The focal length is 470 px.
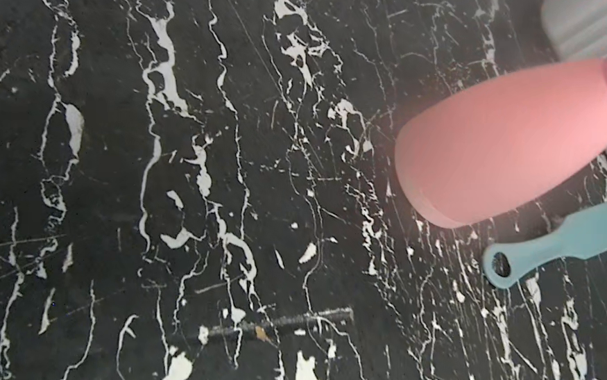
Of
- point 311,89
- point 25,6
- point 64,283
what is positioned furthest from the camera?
point 311,89

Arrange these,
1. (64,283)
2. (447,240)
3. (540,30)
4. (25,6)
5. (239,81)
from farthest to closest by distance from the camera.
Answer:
(540,30) → (447,240) → (239,81) → (25,6) → (64,283)

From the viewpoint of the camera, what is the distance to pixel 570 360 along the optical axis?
0.374 metres

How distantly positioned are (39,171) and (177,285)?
0.281 ft

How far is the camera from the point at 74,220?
0.723 feet

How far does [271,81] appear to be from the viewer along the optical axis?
0.999 ft

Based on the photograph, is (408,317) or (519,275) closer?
(408,317)

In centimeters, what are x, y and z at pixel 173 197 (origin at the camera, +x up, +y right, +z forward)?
(-0.3, -7.1, 24.9)

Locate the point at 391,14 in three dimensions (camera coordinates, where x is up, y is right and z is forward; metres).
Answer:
(0.139, 0.072, 0.387)

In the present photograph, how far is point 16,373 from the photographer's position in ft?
0.637

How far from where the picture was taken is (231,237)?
0.852 feet

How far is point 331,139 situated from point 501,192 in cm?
10.9

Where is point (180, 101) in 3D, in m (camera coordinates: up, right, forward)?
(0.049, -0.073, 0.266)

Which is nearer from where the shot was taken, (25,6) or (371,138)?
(25,6)

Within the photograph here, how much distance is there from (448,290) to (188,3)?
0.820 feet

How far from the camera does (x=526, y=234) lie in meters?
0.391

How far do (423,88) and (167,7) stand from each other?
210mm

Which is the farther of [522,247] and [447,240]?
[522,247]

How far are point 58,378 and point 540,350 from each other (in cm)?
32.2

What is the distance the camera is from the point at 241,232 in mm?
264

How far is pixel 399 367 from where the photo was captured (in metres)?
0.294

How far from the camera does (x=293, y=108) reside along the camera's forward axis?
1.008ft

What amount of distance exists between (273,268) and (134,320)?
3.16 inches
